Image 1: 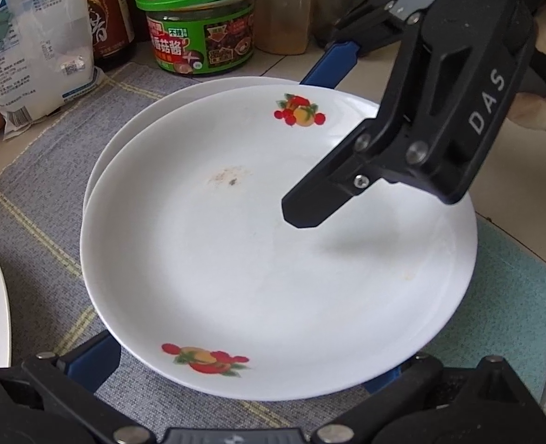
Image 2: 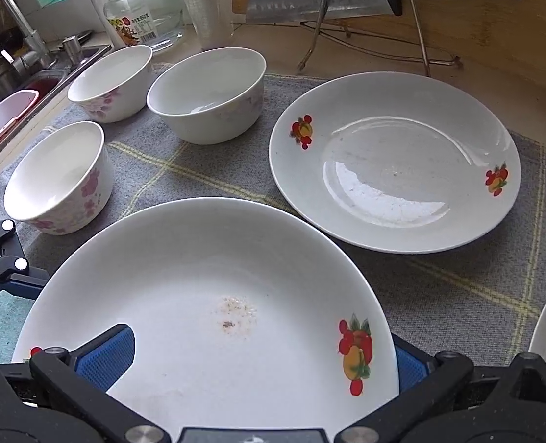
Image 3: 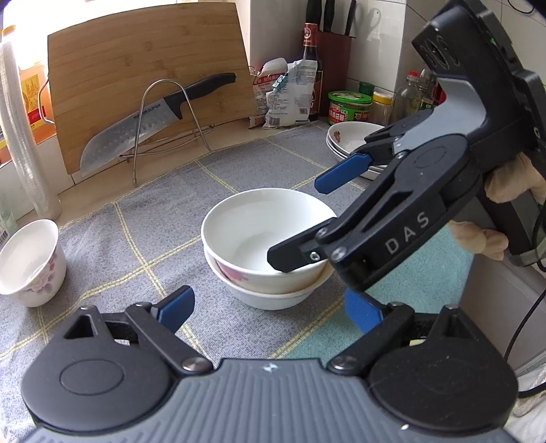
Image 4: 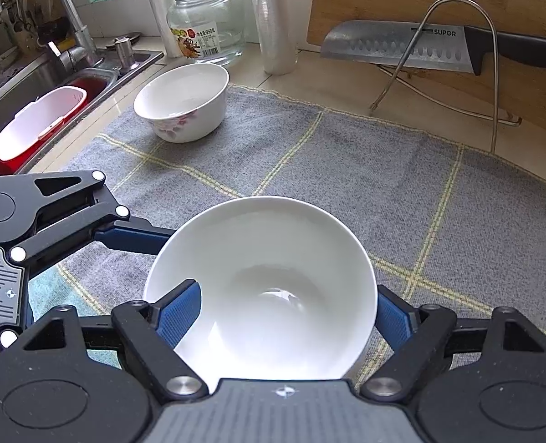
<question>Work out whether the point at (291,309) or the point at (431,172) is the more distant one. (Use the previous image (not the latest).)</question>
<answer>point at (291,309)</answer>
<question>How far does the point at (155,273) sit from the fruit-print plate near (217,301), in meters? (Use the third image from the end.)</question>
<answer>0.03</answer>
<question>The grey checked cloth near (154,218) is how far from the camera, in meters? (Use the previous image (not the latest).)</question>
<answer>0.30</answer>
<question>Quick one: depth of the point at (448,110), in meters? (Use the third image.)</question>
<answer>0.11</answer>
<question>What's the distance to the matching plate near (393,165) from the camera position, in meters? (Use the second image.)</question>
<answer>0.26</answer>
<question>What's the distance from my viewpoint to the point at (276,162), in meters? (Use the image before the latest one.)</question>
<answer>0.41</answer>
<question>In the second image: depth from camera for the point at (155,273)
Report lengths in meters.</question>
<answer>0.17</answer>
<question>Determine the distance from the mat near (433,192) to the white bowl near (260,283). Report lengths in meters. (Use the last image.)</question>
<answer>0.19</answer>
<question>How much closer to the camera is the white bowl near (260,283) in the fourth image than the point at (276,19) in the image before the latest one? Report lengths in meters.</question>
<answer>0.29</answer>
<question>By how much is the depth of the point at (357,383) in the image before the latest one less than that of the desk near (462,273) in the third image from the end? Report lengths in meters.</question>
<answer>0.16</answer>
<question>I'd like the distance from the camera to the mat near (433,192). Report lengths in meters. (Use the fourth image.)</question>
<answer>0.28</answer>
